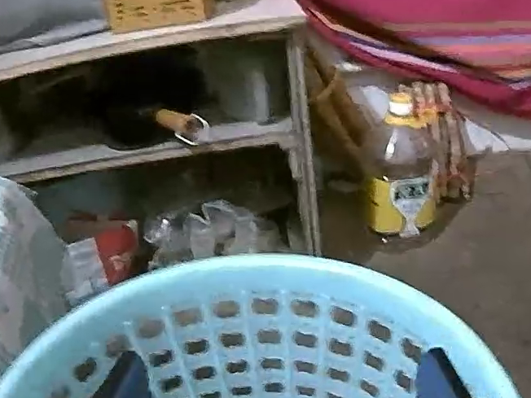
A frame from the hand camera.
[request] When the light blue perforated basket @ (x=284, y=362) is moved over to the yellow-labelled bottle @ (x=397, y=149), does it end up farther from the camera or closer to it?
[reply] Farther
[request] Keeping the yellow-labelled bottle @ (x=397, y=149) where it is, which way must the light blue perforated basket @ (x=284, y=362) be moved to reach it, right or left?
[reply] Right
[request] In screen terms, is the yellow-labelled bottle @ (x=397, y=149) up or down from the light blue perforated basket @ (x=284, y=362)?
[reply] Up
